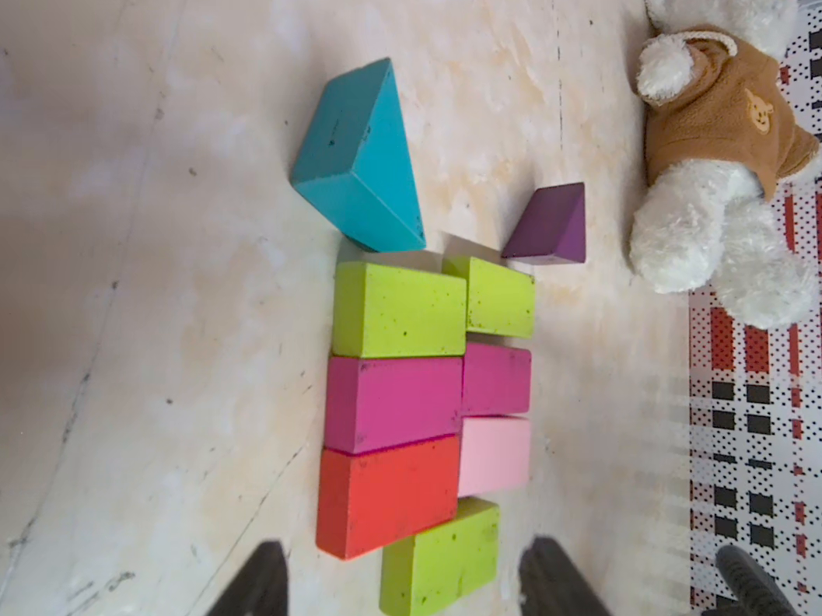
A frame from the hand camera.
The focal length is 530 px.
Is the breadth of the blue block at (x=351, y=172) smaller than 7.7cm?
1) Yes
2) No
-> 1) Yes
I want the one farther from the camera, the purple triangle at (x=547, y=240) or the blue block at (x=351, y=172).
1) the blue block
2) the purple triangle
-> 2) the purple triangle
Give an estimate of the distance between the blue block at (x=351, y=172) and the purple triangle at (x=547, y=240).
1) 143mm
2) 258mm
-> 1) 143mm
